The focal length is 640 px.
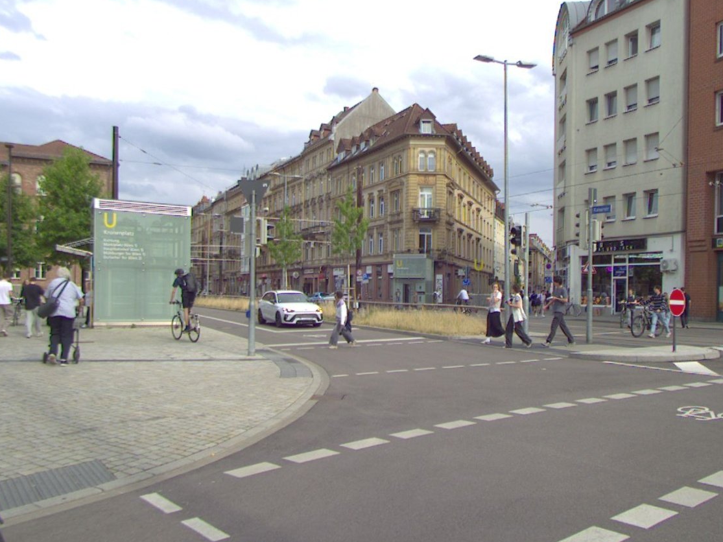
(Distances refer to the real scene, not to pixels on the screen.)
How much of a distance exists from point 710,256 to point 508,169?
17064mm

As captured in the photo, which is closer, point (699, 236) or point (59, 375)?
point (59, 375)

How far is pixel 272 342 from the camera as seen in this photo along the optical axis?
1910cm

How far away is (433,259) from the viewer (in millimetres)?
55254

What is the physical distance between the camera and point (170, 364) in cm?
1286

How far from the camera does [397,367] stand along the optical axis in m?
13.1

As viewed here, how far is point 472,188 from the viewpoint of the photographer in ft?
242

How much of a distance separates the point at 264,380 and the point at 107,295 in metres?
14.1

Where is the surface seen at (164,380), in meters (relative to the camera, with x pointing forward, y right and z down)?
(10.58, -3.27, 1.74)

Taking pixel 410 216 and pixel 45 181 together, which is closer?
pixel 45 181

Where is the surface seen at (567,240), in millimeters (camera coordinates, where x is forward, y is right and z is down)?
(41732, 13250, -1905)

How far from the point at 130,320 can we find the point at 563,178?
3182 cm

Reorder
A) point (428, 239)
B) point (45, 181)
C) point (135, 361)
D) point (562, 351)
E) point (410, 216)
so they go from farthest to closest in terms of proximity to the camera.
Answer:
1. point (428, 239)
2. point (410, 216)
3. point (45, 181)
4. point (562, 351)
5. point (135, 361)

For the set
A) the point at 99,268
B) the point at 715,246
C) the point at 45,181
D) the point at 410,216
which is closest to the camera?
the point at 99,268

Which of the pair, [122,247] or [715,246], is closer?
[122,247]

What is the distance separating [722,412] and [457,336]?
451 inches

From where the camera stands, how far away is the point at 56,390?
9154mm

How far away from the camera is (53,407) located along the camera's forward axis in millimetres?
7991

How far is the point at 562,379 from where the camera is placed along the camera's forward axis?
11038 millimetres

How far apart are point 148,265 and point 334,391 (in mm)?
15342

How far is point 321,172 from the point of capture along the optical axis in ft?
260

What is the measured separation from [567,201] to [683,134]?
918 centimetres

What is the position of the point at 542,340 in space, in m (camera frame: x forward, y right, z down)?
(18.64, 5.21, 1.95)
